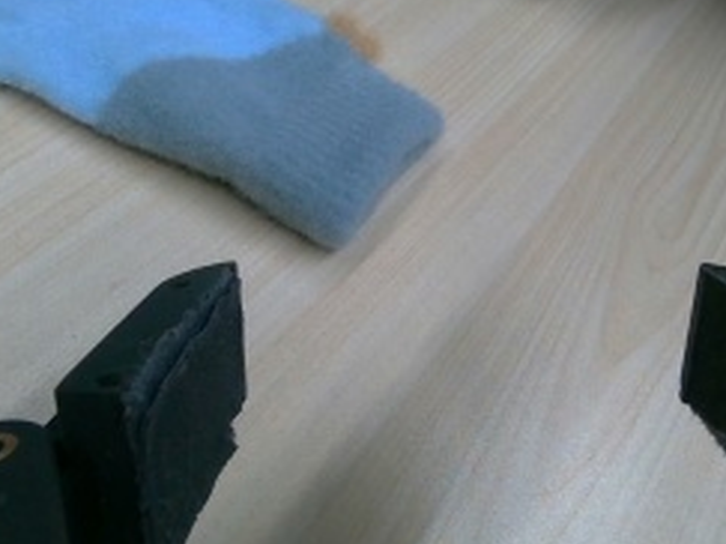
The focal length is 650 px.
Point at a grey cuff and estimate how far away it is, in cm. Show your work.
Location: (291, 121)
Edge pixels: (175, 60), (398, 175)
Size in the image = sqrt((398 - 175)^2 + (175 - 60)^2) = 251 px
True size ≈ 6.2 cm
Distance = focal length * true size / size in the image = 650 * 6.2 / 251 = 16.1 cm
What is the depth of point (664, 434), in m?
0.163
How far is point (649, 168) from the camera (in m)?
0.216
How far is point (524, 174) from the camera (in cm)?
19.6
